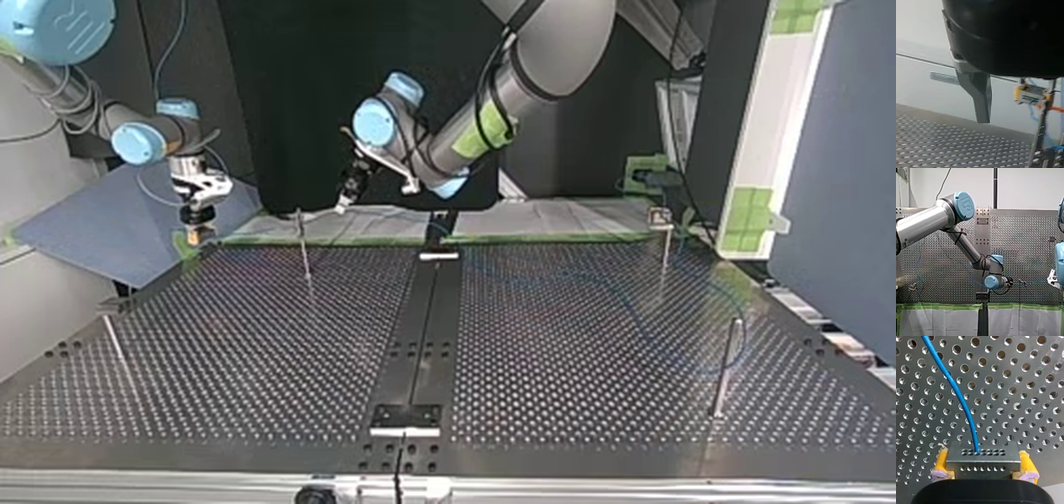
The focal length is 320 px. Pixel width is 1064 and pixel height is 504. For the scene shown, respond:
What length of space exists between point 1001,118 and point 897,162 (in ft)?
2.338

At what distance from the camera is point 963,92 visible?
1155 millimetres

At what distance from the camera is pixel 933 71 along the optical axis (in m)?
1.162

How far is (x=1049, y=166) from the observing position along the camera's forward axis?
27.3 centimetres

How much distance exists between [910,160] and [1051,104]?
0.281m

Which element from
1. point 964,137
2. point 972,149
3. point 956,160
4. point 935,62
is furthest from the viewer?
point 935,62

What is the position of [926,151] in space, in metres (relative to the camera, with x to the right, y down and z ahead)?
(-0.083, 0.107, 0.508)

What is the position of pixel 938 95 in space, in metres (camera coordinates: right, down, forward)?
(-0.149, 0.042, 1.172)

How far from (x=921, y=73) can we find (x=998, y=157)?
70.0 centimetres

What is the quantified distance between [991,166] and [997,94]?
25.69 inches

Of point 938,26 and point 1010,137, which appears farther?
point 938,26

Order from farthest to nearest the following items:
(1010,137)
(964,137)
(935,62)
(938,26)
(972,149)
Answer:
(938,26)
(935,62)
(1010,137)
(964,137)
(972,149)

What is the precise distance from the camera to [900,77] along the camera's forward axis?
118.5 cm

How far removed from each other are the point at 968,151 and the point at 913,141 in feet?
0.302

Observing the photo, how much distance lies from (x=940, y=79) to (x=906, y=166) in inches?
28.43

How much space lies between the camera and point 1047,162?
0.272 m

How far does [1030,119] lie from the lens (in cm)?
112.9

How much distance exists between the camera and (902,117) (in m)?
0.641

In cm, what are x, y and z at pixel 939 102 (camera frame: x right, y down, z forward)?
(-14.6, 6.9, 117.5)

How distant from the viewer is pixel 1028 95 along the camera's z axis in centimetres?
50.3

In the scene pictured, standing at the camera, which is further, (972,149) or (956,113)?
(956,113)

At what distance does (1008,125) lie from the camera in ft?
3.753

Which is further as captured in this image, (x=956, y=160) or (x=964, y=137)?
(x=964, y=137)
